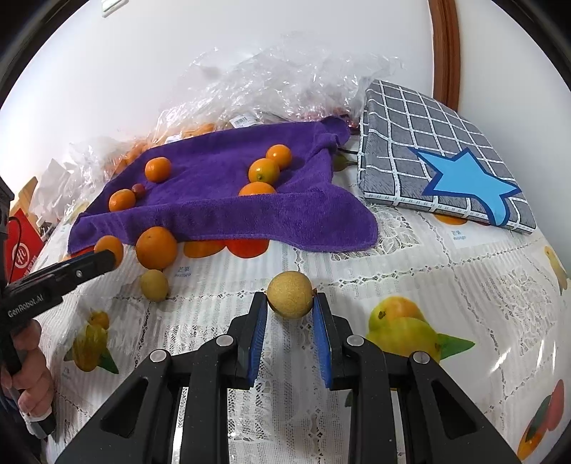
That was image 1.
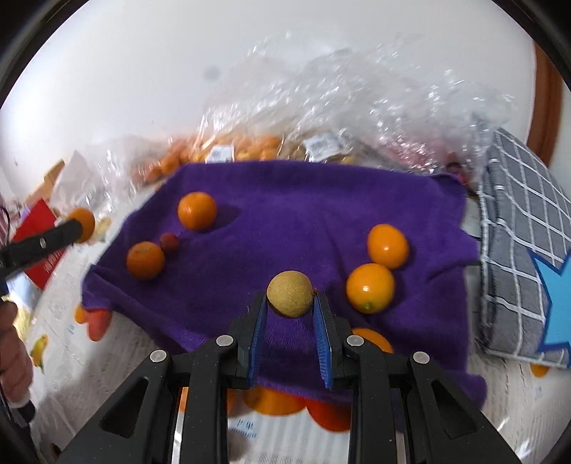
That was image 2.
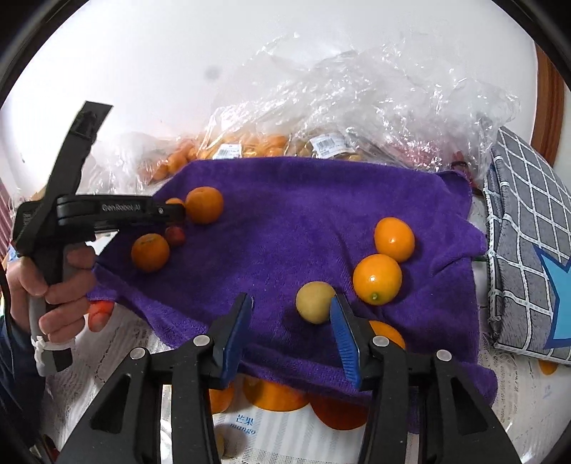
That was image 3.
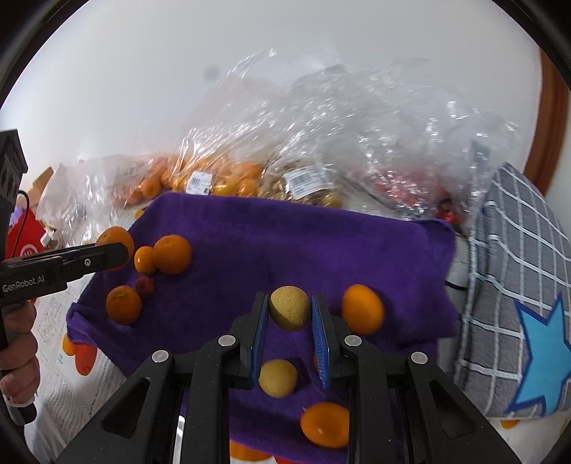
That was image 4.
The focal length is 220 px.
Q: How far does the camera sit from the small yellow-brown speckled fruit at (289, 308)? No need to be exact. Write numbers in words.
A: Four inches.
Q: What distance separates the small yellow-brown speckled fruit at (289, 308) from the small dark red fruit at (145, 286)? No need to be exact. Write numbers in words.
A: Seven inches.
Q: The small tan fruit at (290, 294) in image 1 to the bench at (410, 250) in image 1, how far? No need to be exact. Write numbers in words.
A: Four inches.
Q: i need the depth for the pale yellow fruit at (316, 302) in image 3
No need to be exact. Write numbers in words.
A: Five inches.
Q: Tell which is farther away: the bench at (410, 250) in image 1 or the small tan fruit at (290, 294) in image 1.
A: The bench.
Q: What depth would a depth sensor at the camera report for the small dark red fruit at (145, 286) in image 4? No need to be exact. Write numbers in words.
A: Seven inches.
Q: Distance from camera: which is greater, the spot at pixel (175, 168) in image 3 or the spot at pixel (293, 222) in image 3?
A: The spot at pixel (175, 168) in image 3.
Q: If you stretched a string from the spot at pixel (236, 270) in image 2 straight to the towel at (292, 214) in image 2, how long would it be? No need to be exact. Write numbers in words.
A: Three inches.
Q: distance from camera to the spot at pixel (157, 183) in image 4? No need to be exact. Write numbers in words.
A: Thirteen inches.
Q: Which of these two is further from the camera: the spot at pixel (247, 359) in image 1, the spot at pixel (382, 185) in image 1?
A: The spot at pixel (382, 185) in image 1.
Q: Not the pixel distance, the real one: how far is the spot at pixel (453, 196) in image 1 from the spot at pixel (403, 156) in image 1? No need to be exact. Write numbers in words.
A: Four inches.
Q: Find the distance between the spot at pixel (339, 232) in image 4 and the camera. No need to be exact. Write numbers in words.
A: Eight inches.
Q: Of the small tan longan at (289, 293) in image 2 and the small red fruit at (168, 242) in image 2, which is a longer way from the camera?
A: The small red fruit.
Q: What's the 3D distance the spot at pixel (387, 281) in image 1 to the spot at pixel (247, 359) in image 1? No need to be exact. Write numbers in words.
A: Four inches.
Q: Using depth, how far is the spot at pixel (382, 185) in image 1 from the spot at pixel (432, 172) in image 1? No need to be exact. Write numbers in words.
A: Three inches.
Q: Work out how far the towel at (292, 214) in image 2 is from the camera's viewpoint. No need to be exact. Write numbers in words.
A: Nine inches.
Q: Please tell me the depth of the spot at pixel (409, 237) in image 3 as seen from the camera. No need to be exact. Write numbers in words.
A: Six inches.
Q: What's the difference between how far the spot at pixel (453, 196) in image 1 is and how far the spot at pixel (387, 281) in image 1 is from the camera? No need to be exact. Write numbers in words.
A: One inch.
